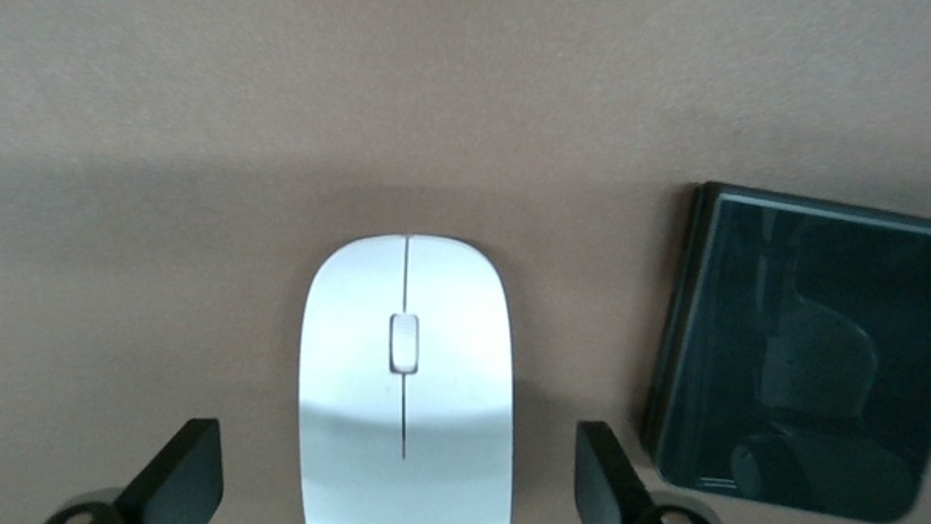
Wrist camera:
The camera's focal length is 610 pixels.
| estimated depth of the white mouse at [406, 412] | 16 cm |
